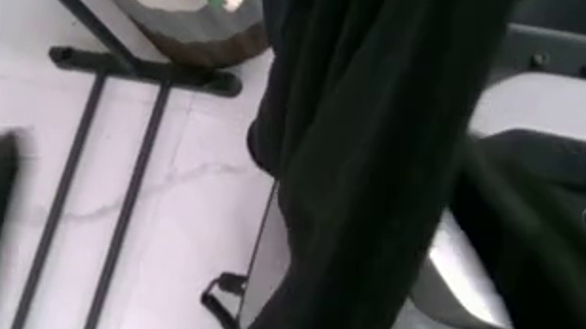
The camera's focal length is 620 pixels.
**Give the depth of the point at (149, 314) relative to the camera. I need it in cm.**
100.8cm

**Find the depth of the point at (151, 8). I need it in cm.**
82.0cm

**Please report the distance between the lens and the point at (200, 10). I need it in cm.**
81.3cm

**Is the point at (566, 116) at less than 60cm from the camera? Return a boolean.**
True

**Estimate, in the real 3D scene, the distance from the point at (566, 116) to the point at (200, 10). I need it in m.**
0.550m

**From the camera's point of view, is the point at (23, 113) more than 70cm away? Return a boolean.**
True

